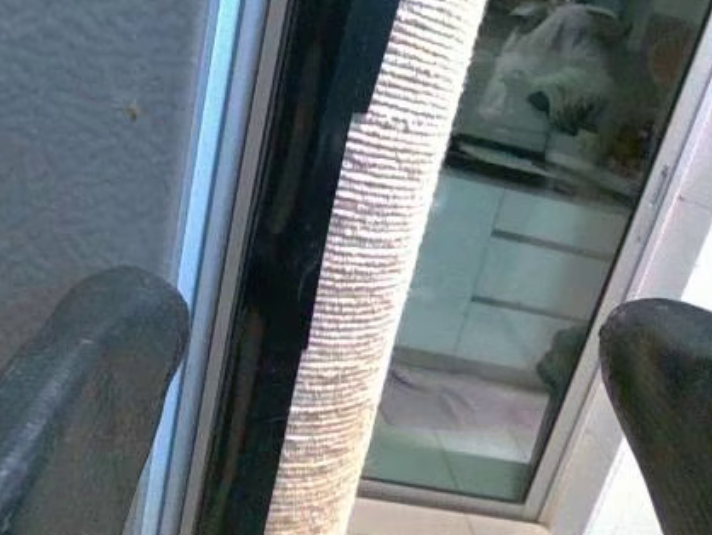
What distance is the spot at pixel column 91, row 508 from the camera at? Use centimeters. 7.0 centimeters.
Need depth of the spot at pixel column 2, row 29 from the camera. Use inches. 3.6 inches.
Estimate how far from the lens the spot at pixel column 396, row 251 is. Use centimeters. 12.0 centimeters.
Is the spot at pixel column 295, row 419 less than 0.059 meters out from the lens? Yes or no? No.
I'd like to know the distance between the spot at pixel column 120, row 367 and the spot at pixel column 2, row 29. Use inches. 1.9 inches.
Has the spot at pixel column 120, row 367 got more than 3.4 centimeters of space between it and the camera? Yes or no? Yes.
